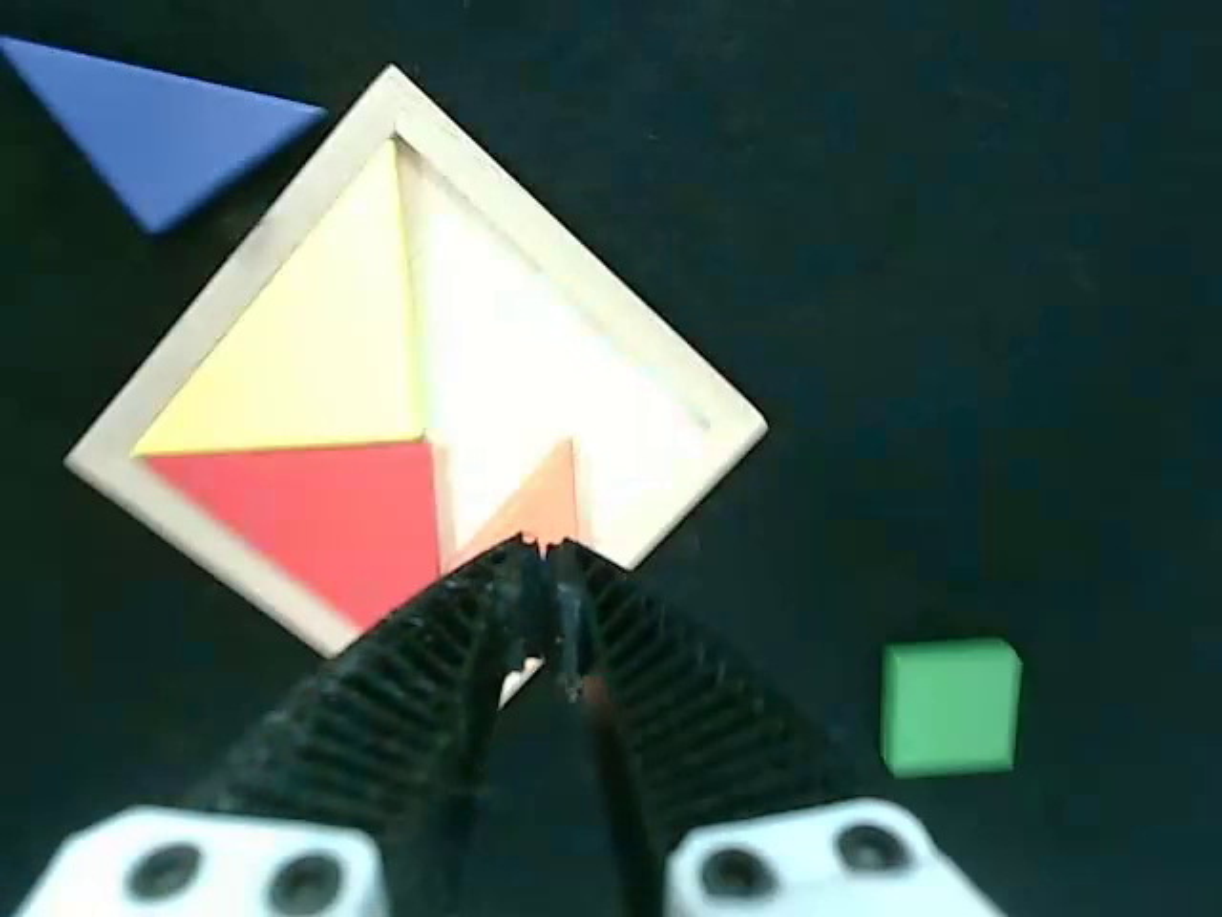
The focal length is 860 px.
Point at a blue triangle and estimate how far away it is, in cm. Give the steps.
Pixel: (165, 125)
Edges: (130, 217), (163, 71)
Size in pixels = √((163 − 130)² + (217 − 71)²) = 150 px
True size ≈ 3.3 cm
Distance = focal length × true size ÷ size in pixels = 860 × 3.3 ÷ 150 = 18.9 cm
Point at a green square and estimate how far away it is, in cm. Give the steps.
Pixel: (953, 702)
Edges: (881, 707), (1018, 707)
Size in pixels = 1018 − 881 = 137 px
True size ≈ 3.8 cm
Distance = focal length × true size ÷ size in pixels = 860 × 3.8 ÷ 137 = 23.9 cm
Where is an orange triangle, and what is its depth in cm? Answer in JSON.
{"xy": [531, 505], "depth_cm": 22.7}
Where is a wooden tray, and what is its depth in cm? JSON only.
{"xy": [233, 268], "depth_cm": 20.7}
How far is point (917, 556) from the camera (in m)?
0.24
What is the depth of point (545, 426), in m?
0.22
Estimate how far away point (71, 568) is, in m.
0.22
